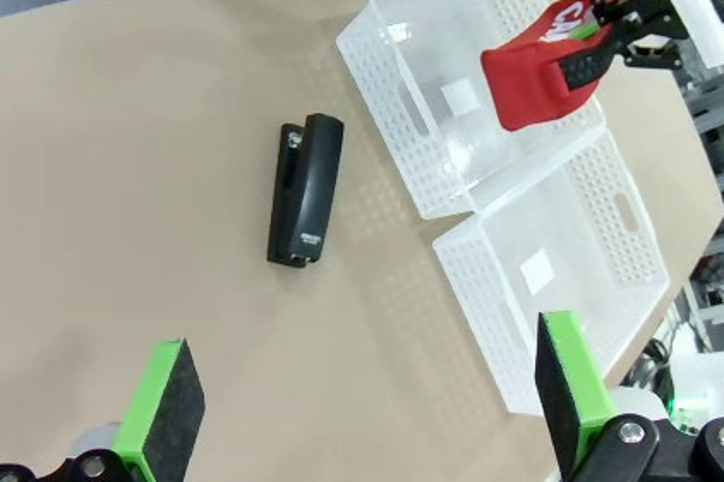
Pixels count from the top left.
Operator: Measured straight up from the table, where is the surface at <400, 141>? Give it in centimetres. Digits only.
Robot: 1.9
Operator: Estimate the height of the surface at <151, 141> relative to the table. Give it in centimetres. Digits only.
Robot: 0.0
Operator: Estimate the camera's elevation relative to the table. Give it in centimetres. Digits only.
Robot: 42.2
